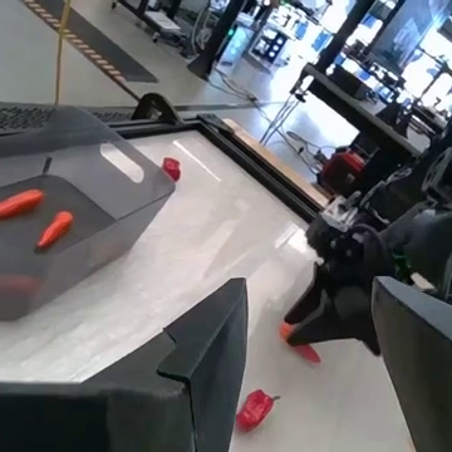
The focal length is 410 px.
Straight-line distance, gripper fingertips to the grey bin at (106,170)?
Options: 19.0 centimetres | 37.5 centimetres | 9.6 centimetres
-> 37.5 centimetres
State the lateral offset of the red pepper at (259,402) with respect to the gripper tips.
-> 1.9 centimetres left
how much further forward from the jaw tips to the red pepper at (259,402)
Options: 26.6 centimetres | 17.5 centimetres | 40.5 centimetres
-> 17.5 centimetres
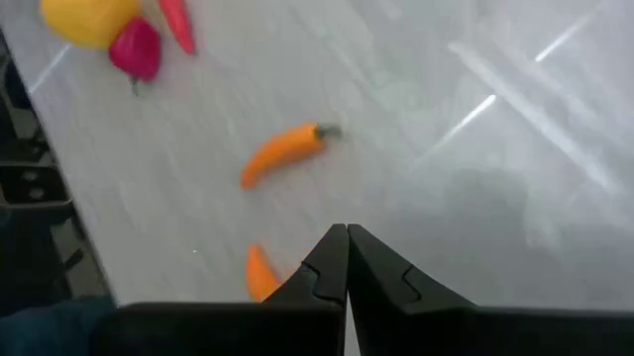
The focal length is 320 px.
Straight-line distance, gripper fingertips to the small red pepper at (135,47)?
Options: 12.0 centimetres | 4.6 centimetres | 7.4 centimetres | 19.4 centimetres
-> 19.4 centimetres
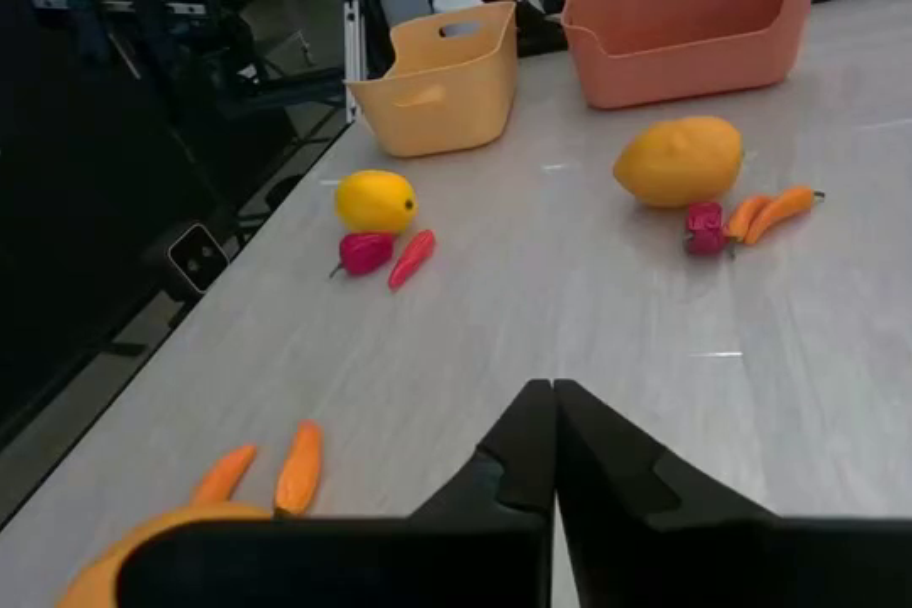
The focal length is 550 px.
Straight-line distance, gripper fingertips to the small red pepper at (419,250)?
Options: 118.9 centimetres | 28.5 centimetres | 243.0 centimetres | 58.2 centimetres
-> 28.5 centimetres
